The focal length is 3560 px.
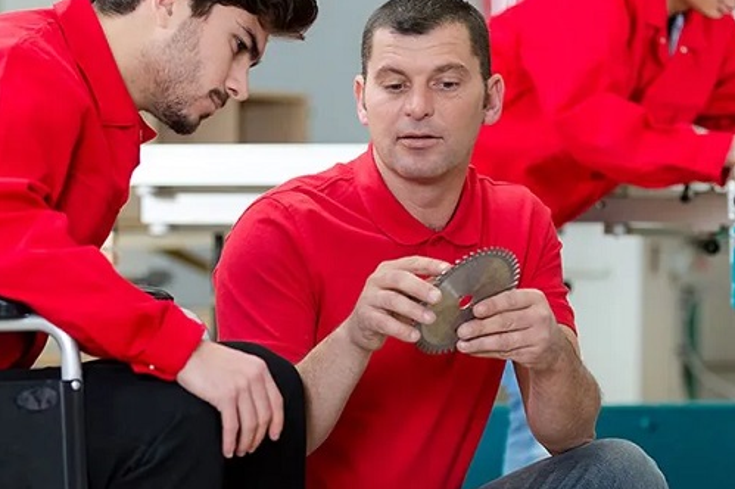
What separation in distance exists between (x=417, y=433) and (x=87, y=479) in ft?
2.49

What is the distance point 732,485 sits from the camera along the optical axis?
7272 millimetres

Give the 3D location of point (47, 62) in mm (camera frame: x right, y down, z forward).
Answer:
(-285, -162, 3174)

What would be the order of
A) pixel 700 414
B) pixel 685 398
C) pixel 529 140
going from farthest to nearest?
pixel 685 398, pixel 700 414, pixel 529 140

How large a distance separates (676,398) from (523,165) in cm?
537

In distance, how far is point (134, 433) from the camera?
3.04m

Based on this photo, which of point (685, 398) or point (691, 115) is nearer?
point (691, 115)

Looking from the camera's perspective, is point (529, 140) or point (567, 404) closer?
point (567, 404)

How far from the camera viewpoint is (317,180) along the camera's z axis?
3.93 meters

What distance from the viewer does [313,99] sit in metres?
11.2

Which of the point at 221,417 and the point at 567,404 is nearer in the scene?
the point at 221,417

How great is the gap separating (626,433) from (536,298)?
3.82 m

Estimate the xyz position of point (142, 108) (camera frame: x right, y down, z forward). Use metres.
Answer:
(-0.22, -0.13, 3.48)

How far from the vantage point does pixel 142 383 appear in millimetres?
3088

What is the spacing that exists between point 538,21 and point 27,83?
271 cm

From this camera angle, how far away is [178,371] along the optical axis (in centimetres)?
307

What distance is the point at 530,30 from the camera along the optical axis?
5.76m

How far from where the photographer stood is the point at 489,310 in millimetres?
3377

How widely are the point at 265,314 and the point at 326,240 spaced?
123 millimetres

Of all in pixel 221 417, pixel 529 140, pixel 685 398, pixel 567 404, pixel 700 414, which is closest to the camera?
pixel 221 417

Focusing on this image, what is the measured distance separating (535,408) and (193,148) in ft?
8.57

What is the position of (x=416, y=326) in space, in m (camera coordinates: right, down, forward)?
(0.05, 0.08, 3.31)

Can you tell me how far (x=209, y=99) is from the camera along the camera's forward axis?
3416mm
